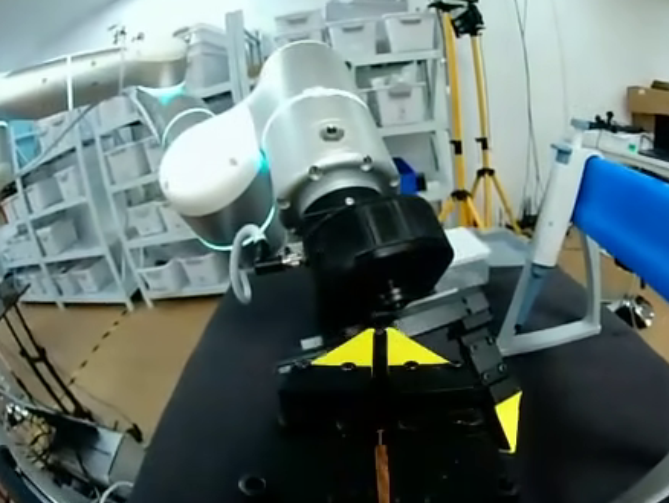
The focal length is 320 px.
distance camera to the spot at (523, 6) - 1.657 m
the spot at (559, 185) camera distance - 0.232 m
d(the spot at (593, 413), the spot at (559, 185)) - 0.260 m
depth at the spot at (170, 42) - 0.434 m
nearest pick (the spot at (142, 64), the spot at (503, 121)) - the spot at (142, 64)
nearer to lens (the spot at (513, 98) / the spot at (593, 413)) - the spot at (593, 413)
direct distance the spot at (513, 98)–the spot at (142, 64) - 2.477 m
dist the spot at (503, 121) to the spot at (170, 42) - 2.369 m
